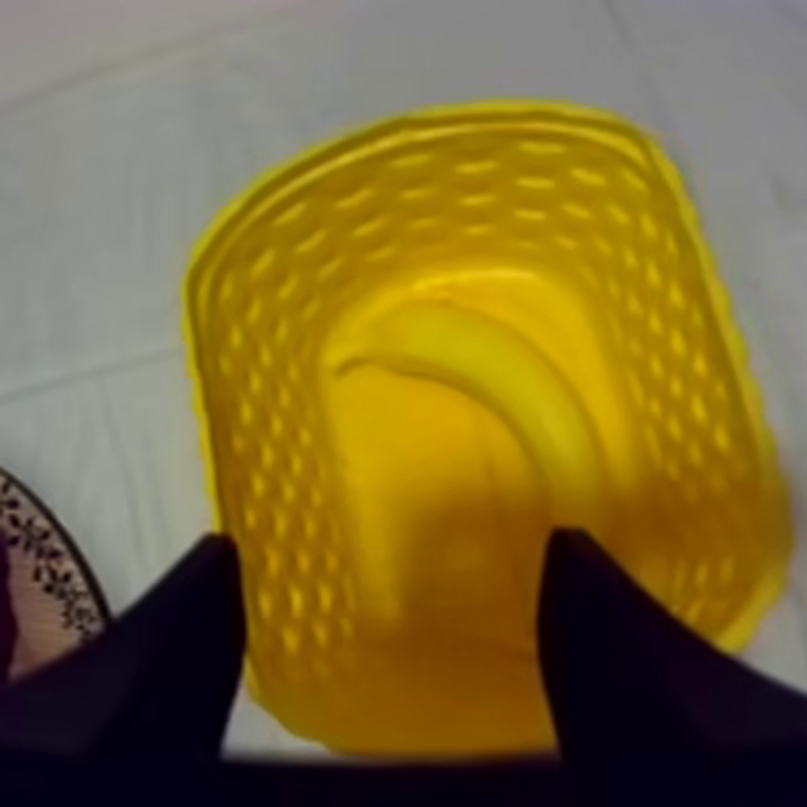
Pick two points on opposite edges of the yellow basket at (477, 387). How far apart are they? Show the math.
True span: about 18.0 cm
Edges: (211, 482), (748, 377)
Span in pixels = sqrt((748 - 211)^2 + (482 - 377)^2) = 547 px
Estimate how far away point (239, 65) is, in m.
0.448
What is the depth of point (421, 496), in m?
0.362
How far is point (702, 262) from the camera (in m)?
0.272
